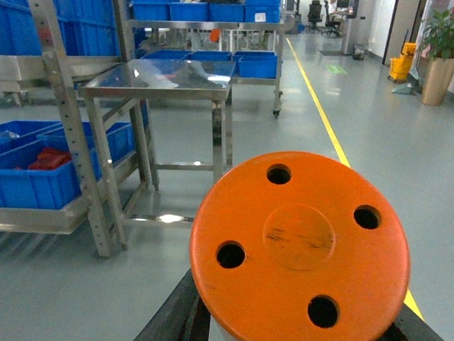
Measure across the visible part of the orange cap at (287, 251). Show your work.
Physical size ≈ 4.5 cm
Opposite edges: (197, 215), (403, 298)
Apparent size = √((403 − 197)² + (298 − 215)²) = 222 px
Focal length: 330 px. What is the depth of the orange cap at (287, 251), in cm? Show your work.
Depth = focal length × physical size / apparent size = 330 × 4.5 / 222 = 6.7 cm
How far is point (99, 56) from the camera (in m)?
1.521
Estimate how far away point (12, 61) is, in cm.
95.0
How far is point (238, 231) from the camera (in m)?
0.066
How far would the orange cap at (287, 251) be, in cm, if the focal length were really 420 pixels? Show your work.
Depth = focal length × physical size / apparent size = 420 × 4.5 / 222 = 8.5 cm
